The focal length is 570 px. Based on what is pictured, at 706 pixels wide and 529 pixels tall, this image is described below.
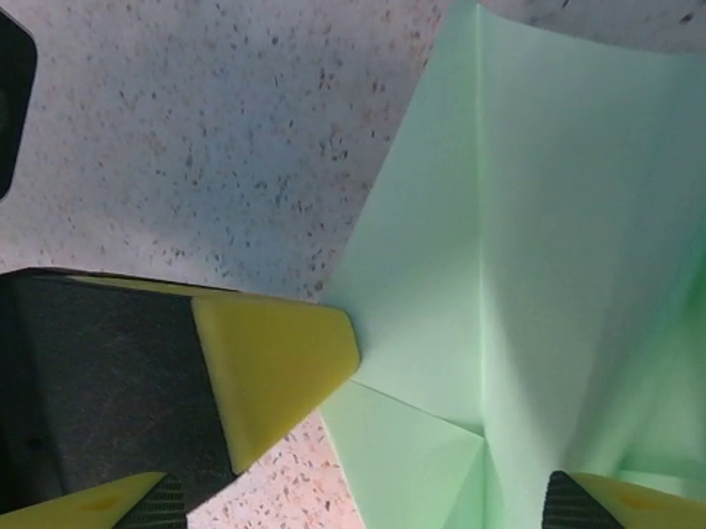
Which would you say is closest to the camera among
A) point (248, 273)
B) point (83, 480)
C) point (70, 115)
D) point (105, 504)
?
point (105, 504)

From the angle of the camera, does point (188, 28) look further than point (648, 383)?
Yes

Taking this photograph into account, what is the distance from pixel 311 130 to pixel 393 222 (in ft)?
0.18

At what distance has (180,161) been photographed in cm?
24.4

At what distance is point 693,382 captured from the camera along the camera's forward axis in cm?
12.7

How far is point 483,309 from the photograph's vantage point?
0.500 feet

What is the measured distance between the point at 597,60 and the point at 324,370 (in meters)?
0.10

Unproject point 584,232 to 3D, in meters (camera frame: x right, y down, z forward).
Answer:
(0.057, -0.008, 0.140)

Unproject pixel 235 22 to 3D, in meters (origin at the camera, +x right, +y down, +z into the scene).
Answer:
(-0.045, -0.092, 0.221)

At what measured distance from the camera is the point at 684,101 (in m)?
0.13

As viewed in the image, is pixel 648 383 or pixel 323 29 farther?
pixel 323 29

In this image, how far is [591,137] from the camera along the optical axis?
5.52 inches

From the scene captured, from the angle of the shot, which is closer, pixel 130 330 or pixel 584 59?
pixel 130 330

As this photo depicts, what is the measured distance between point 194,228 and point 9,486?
14.0 centimetres

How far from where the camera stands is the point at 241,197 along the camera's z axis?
0.727ft

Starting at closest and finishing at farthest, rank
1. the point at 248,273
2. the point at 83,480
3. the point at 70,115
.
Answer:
1. the point at 83,480
2. the point at 248,273
3. the point at 70,115

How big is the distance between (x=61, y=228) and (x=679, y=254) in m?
0.29

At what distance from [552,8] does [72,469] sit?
0.508 feet

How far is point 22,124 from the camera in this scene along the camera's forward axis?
146mm

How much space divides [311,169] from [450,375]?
8.8 centimetres

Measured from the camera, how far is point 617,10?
14.0 centimetres

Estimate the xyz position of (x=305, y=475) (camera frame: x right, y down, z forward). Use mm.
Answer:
(-17, 77, 204)

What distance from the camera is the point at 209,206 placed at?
233 millimetres
